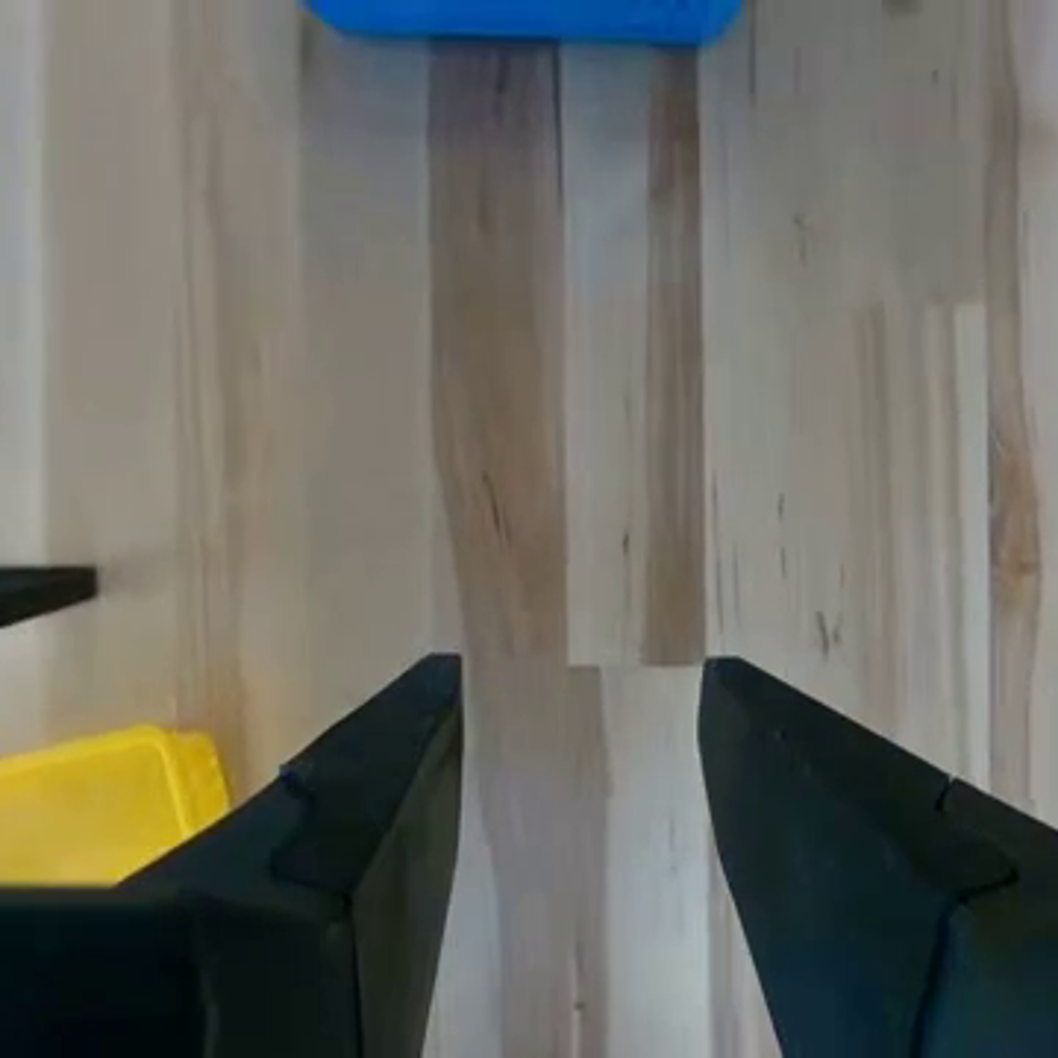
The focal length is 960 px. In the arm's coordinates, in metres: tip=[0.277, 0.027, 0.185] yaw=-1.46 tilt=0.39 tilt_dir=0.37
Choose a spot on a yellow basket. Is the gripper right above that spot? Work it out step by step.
Yellow basket: at (57, 818)
Where the gripper would land: (612, 614)
Offset right in the image ~ -0.191 m
Offset up in the image ~ -0.070 m
Image right, in the arm's axes = (cos(yaw), sin(yaw)) = (cos(-1.46), sin(-1.46)) = (0.111, -0.994)
Image up, in the arm's axes = (-sin(yaw), cos(yaw)) = (0.994, 0.111)
Move = offset right * image right + offset up * image up = -0.191 * (0.111, -0.994) + (-0.070) * (0.994, 0.111) = (-0.091, 0.182) m
Target = tip + move = (0.277, 0.027) + (-0.091, 0.182) = (0.186, 0.209) m
Distance to move = sqrt((-0.091)**2 + 0.182**2) = 0.203 m
Lined up (within 0.02 m)? 0.203 >= 0.02, so no
